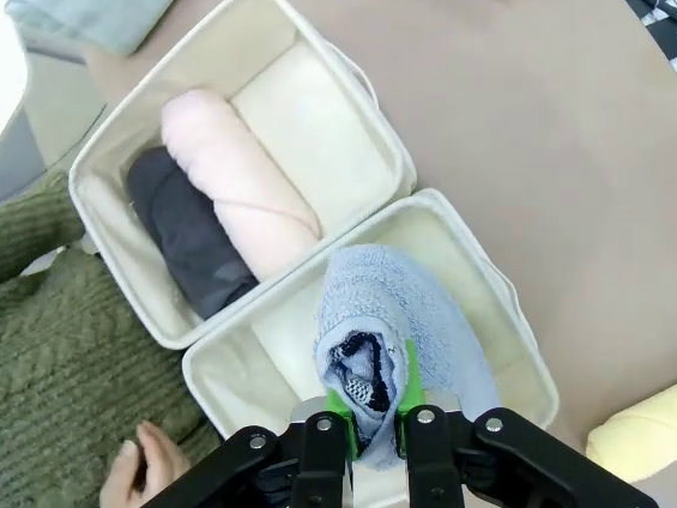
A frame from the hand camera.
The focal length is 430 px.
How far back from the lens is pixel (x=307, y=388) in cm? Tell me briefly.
Depth: 47.2 centimetres.
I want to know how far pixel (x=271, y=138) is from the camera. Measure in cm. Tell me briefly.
Roughly 45.3 centimetres.
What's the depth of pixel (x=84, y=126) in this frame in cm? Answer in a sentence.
It's roughly 143.1 centimetres from the lens.
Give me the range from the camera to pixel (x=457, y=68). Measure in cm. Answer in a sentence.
It's roughly 42.8 centimetres from the lens.
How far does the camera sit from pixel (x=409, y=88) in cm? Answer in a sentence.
I'd say 43.5 centimetres.
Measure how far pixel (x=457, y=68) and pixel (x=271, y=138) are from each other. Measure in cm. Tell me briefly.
Estimated: 21.5 centimetres.
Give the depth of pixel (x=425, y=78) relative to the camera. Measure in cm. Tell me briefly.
Depth: 43.2 centimetres.
